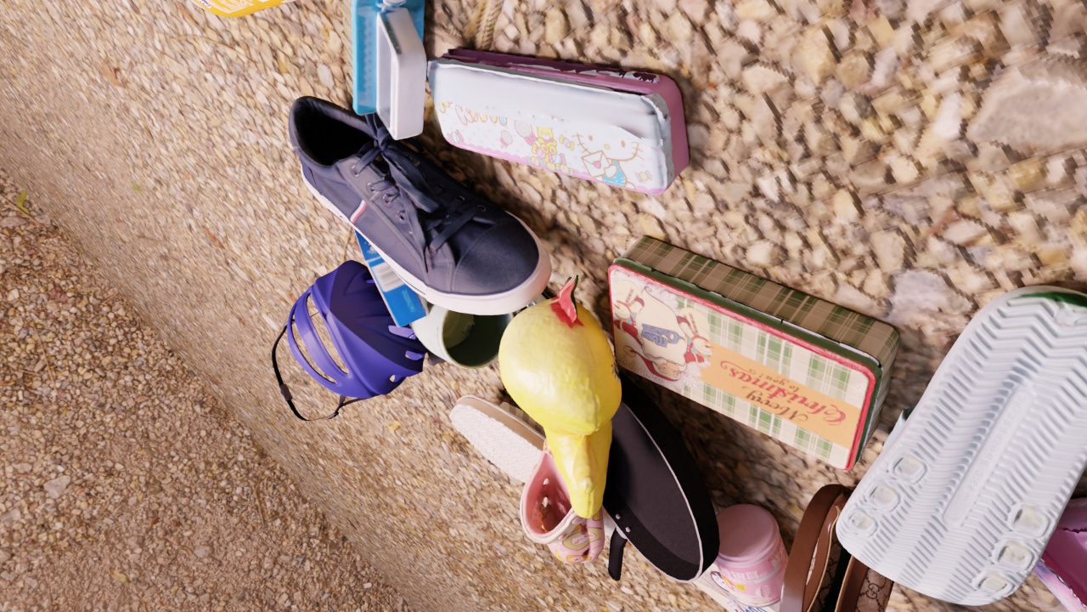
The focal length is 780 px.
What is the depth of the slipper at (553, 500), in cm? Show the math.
Opposite edges: (529, 480), (596, 558)
Actual size across the line of sight ≈ 11.1 cm
Size in the image = √((596 − 529)² + (558 − 480)²) = 103 px
Distance from the camera = focal length × actual size ÷ size in the image = 780 × 11.1 ÷ 103 = 84.1 cm
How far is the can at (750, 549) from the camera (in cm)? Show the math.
Opposite edges: (752, 504), (752, 606)
Actual size across the line of sight ≈ 9.7 cm
Size in the image = 606 − 504 = 102 px
Distance from the camera = focal length × actual size ÷ size in the image = 780 × 9.7 ÷ 102 = 74.2 cm
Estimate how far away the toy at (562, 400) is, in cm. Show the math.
Opposite edges: (507, 325), (601, 505)
Actual size across the line of sight ≈ 16.9 cm
Size in the image = √((601 − 507)² + (505 − 325)²) = 203 px
Distance from the camera = focal length × actual size ÷ size in the image = 780 × 16.9 ÷ 203 = 64.9 cm
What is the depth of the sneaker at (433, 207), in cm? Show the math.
Opposite edges: (289, 113), (544, 290)
Actual size across the line of sight ≈ 26.6 cm
Size in the image = √((544 − 289)² + (290 − 113)²) = 310 px
Distance from the camera = focal length × actual size ÷ size in the image = 780 × 26.6 ÷ 310 = 66.9 cm
